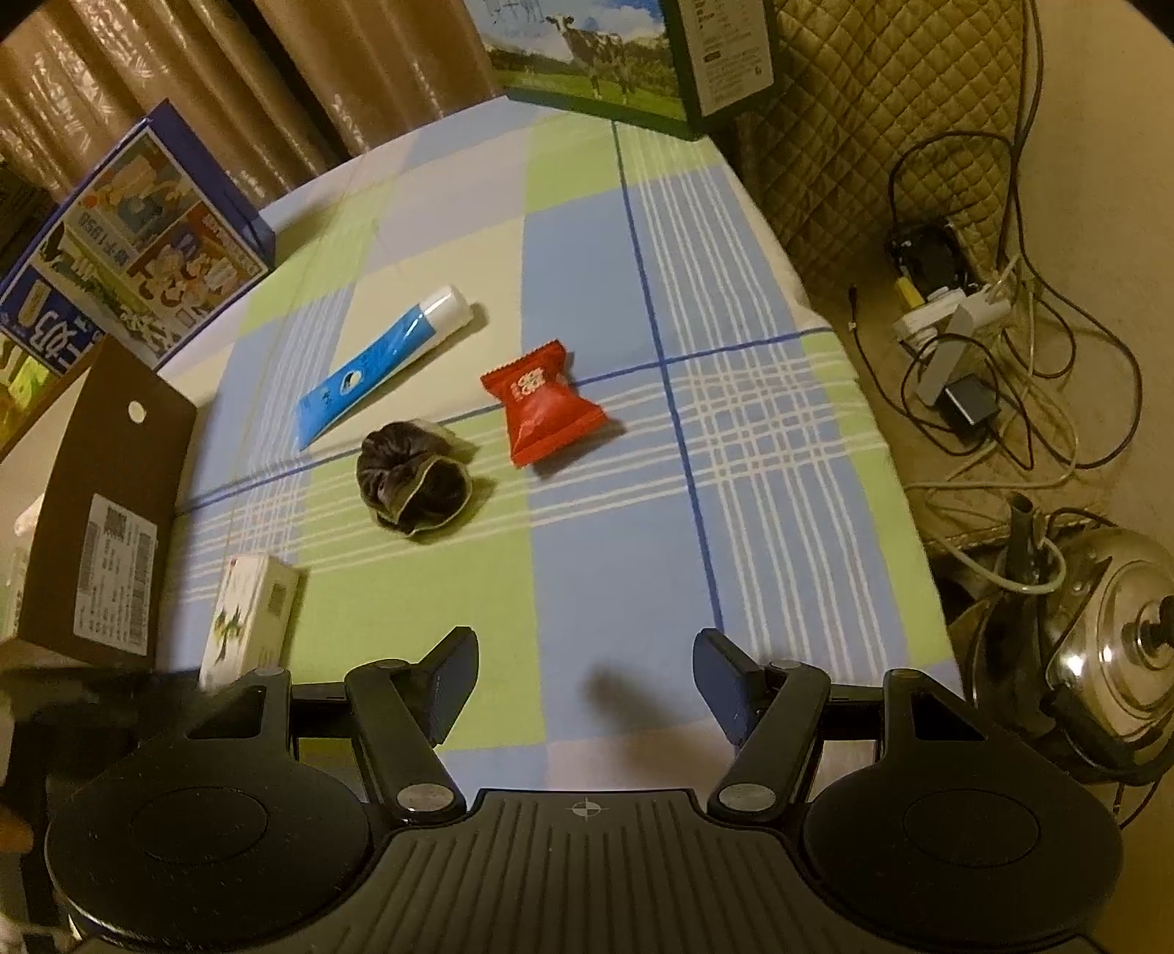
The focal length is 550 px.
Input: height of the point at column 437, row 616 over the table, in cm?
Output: 0.0 cm
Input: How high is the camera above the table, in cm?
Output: 22.0 cm
